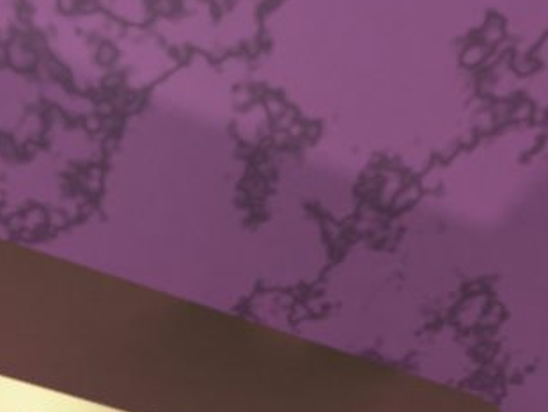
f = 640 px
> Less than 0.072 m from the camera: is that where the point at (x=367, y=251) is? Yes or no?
No.
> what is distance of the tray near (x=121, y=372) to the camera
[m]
0.081 m.
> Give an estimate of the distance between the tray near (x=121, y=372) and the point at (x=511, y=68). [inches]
2.6 in.
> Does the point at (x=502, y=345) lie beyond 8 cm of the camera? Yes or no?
Yes.
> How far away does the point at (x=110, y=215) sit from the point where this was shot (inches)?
3.8 in.
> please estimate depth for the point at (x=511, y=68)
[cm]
9.6 cm.
